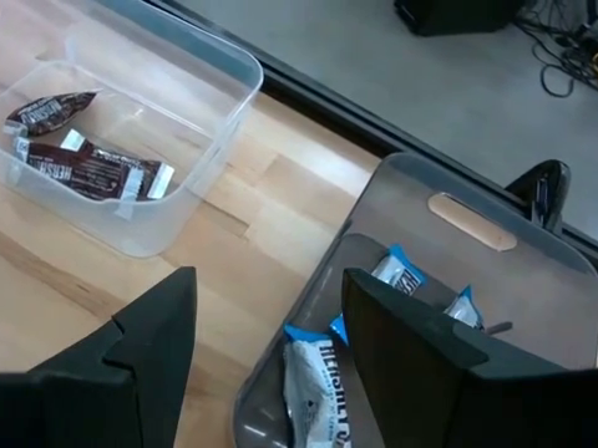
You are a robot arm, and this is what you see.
State the distance between the gripper fingertips and the grey bin at pixel (467, 286).
=> 22.0 cm.
